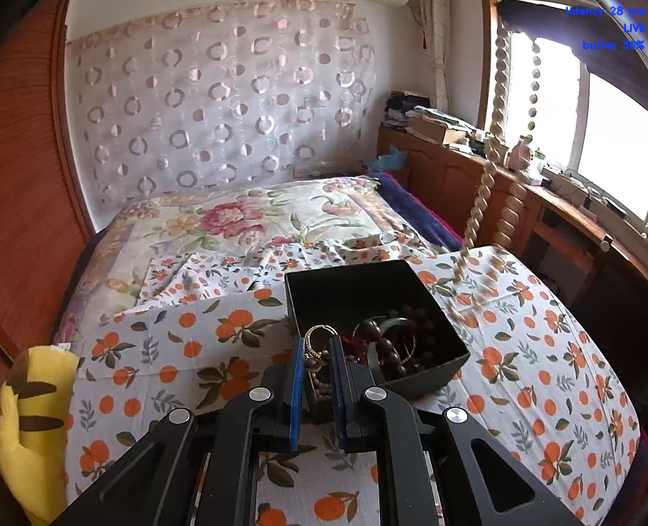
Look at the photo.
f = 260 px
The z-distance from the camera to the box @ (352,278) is 0.26 m.
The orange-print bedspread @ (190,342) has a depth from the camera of 0.24 m.
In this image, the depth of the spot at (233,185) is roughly 1.91 m.
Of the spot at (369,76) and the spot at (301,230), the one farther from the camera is the spot at (369,76).
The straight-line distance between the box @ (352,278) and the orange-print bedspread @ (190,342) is 0.18 m.
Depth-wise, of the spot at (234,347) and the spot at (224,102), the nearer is the spot at (234,347).
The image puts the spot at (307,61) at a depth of 1.52 m.
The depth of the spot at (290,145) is 1.89 m.
